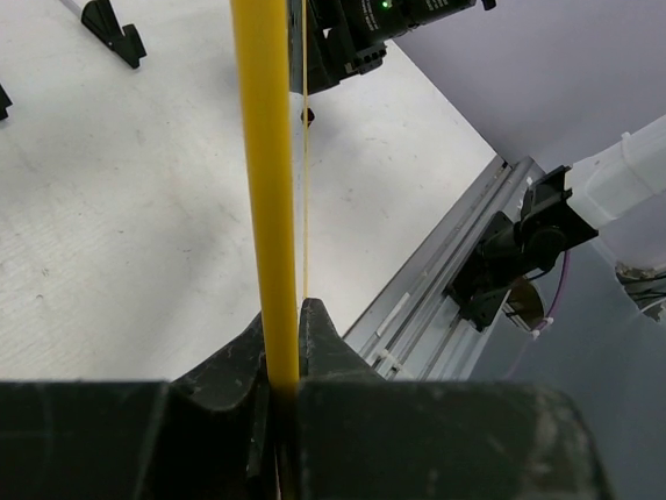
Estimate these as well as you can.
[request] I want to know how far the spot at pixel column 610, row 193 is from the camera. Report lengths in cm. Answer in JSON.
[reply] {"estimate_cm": 45.9}
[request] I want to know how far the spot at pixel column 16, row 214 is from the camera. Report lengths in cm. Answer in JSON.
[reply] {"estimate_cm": 33.8}
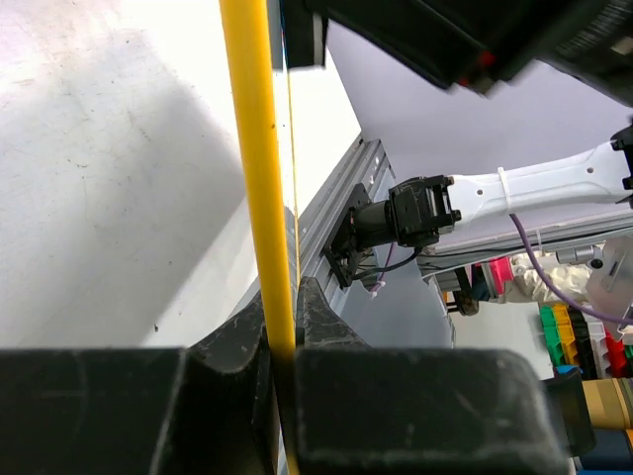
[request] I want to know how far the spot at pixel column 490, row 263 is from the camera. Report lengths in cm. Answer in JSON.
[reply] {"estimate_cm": 155.6}
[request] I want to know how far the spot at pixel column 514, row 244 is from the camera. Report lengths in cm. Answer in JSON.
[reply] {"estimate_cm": 80.0}
